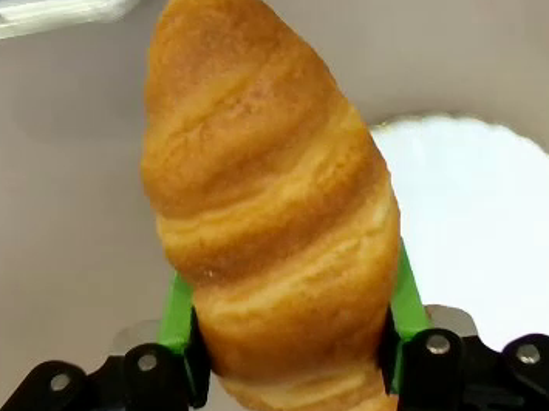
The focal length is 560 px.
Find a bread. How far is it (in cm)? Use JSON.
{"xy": [268, 180], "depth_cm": 11.0}
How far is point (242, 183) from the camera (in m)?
0.11
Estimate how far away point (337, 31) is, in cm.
28.0
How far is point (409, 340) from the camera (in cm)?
10.5
